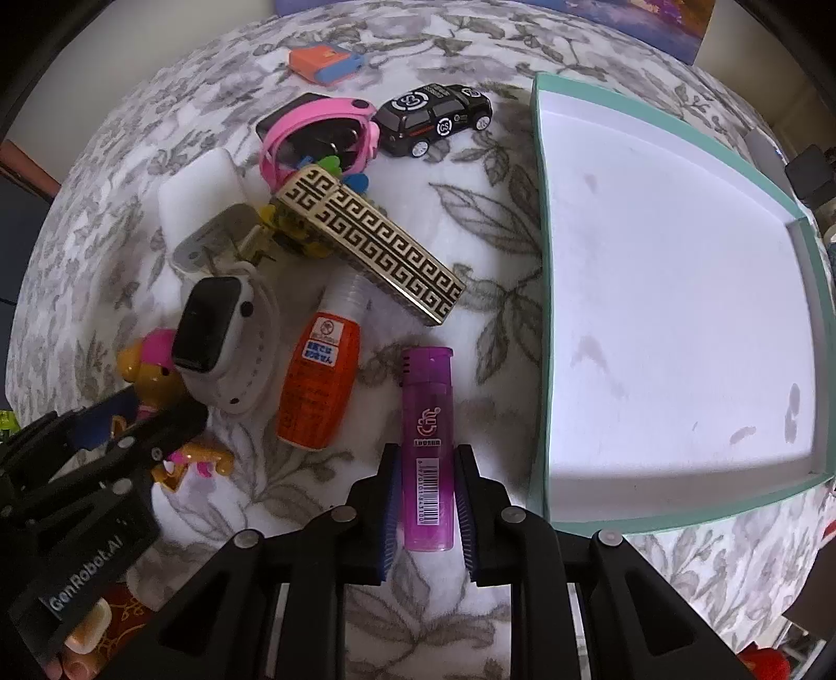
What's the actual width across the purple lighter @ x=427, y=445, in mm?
Probably around 18 millimetres.
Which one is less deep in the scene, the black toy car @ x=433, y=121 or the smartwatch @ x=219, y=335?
The smartwatch is the nearer one.
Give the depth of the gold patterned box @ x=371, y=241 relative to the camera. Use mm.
108 millimetres, roughly.
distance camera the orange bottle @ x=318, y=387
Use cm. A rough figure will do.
About 12 centimetres.
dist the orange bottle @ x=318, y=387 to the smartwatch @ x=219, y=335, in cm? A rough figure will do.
My estimate is 4 centimetres.
